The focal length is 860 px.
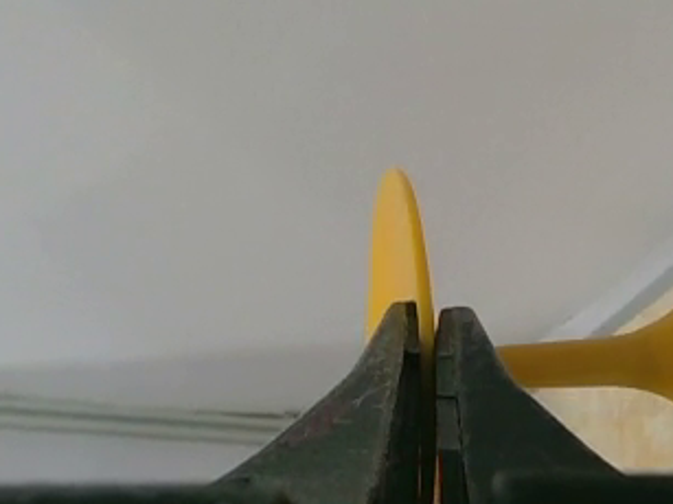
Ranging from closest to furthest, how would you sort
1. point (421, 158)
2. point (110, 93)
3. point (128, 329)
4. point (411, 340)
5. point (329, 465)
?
point (329, 465), point (411, 340), point (110, 93), point (421, 158), point (128, 329)

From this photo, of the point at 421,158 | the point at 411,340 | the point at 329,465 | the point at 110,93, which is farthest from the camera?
the point at 421,158

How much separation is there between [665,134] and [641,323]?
0.736ft

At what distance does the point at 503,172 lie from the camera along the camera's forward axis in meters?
0.62

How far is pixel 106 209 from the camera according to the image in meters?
0.71

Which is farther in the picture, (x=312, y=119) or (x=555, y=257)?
(x=555, y=257)

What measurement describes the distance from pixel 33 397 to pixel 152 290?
1.191 ft

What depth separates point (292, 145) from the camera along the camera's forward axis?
615 mm

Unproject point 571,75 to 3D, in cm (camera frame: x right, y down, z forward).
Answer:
(14.7, -11.1, 52.0)

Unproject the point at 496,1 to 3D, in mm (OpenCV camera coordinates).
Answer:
(90, -141, 469)

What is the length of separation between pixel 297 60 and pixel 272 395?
0.65m

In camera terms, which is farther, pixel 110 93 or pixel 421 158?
pixel 421 158

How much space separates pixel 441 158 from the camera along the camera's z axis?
0.62 m

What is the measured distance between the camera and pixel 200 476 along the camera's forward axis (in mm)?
1131

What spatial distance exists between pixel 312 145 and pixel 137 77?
127 mm

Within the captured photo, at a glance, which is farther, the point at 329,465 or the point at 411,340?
the point at 411,340

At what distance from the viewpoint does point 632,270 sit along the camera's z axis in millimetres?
747

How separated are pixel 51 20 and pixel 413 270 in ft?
1.41

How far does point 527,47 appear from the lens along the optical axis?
500mm

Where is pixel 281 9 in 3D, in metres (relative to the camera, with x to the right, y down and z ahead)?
(-0.031, -0.138, 0.490)

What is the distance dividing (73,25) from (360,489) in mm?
493

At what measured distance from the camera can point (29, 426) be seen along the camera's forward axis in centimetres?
110.8

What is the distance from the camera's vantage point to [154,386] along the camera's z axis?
108.5cm
